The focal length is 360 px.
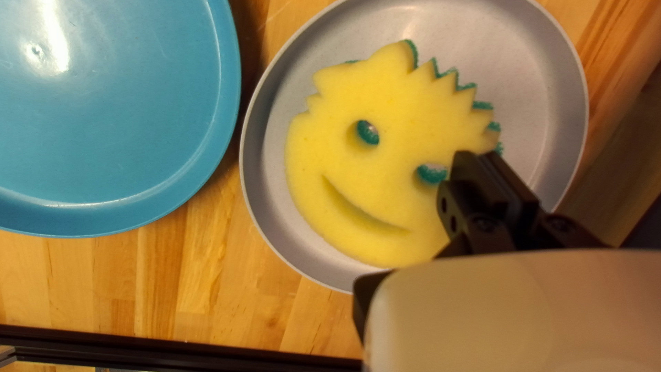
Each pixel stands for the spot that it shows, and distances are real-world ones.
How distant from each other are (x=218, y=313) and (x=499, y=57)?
31.9 centimetres

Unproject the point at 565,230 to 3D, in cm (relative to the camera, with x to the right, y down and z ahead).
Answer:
(7.0, 1.4, 10.7)

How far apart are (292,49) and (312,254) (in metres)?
0.17

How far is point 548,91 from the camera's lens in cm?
26.5

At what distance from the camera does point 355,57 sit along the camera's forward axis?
0.24m

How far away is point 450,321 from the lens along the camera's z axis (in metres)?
0.07

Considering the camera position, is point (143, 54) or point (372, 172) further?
point (143, 54)

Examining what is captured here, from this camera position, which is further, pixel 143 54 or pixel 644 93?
pixel 644 93

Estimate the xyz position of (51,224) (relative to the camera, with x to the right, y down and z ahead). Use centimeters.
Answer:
(-19.9, 2.9, 26.3)

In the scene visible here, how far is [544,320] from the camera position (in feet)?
0.21

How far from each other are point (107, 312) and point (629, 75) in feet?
1.55

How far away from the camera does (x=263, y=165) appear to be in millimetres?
271

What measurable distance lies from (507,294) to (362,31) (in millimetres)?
203

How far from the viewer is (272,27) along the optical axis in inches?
9.17

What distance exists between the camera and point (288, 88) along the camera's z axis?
9.73 inches

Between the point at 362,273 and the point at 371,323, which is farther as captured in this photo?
the point at 362,273

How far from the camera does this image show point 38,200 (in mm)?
268

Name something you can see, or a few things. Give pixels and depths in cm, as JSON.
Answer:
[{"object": "gray plate", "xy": [544, 90], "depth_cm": 26.6}, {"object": "yellow sponge", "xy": [371, 172], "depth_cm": 15.7}, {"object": "blue plate", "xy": [117, 138], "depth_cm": 25.3}]
